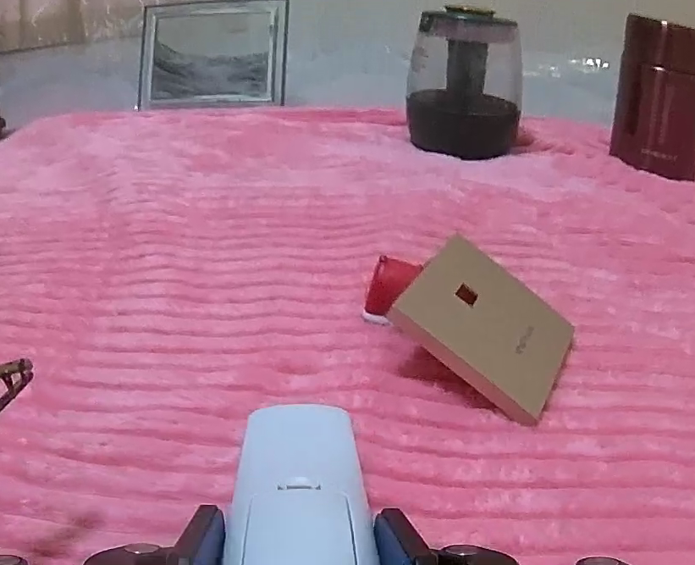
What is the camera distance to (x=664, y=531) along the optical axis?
0.23 metres

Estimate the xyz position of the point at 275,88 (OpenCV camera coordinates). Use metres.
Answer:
(-0.095, -0.270, 0.851)

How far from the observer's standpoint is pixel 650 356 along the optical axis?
13.37 inches

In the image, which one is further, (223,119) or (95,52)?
(95,52)

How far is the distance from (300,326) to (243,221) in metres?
0.15

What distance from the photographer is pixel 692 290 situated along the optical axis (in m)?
0.41

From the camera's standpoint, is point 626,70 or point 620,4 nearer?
point 626,70

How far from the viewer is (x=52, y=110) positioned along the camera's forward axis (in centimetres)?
91.3

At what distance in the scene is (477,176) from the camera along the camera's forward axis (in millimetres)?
573

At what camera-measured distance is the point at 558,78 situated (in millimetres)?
1169

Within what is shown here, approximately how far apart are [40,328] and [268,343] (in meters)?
0.14

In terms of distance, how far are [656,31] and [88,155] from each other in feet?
2.08

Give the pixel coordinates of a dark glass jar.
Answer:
(463,82)

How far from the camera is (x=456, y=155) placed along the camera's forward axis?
653 mm

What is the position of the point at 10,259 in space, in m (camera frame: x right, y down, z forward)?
(-0.256, -0.024, 0.439)

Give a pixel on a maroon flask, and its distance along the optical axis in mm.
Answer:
(662, 99), 635 mm

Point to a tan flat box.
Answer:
[484,328]

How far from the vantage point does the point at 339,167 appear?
1.929 feet

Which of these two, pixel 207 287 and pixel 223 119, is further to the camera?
pixel 223 119

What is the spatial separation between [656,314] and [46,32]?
2.33 meters
